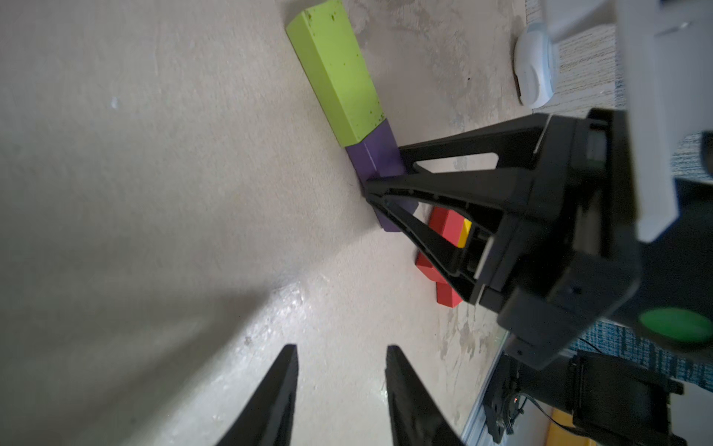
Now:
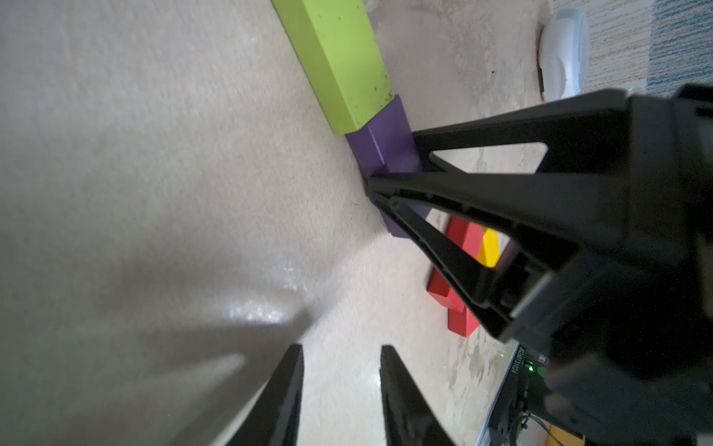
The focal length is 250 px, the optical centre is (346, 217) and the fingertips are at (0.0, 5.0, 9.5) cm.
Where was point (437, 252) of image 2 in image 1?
[421, 238]
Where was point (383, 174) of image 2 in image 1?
[376, 178]
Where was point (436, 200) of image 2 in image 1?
[416, 194]
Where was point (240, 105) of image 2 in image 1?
[262, 104]
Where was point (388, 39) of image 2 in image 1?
[373, 54]
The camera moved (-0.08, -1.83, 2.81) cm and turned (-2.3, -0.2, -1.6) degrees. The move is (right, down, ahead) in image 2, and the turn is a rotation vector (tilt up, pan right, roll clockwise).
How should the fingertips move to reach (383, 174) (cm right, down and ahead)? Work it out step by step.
In image 1: (376, 178)
Lens distortion: small, but non-square pixels can throw off triangulation
Depth ≈ 11.2 cm
Right of the camera = (x - centre x) * depth / focal length = (383 - 346) * 11.2 / 250 = 1.7 cm
Down from the camera = (y - centre y) * depth / focal length = (174 - 217) * 11.2 / 250 = -1.9 cm
From the fingertips = (right, down, depth) - fingertips = (1.7, -1.9, 11.2) - (0.0, 5.0, 9.5) = (1.7, -6.9, 1.7) cm
Would the fingertips close on that exact spot? no
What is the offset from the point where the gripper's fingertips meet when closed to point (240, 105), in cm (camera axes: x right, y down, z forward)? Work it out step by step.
In image 1: (262, 104)
Lens distortion: small
Without the rotation = (262, 104) rotated by (2.3, 0.2, 1.6) degrees = (265, 89)
Disparity in x = 265 - 240 = 25 px
Pixels from centre = 265 - 346 = -81 px
Depth = (focal length * move right - pixels from centre * move ahead) / disparity = (250 * (-0.08) - (-81) * 2.81) / 25 = (-20 - (-227.61)) / 25 = 207.61 / 25 = 8.3 cm
Right of the camera ≈ -3.5 cm
Down from the camera ≈ -3.5 cm
From the fingertips = (right, down, depth) - fingertips = (-3.5, -3.5, 8.3) - (0.0, 5.0, 9.5) = (-3.5, -8.5, -1.2) cm
Would the fingertips close on that exact spot? no
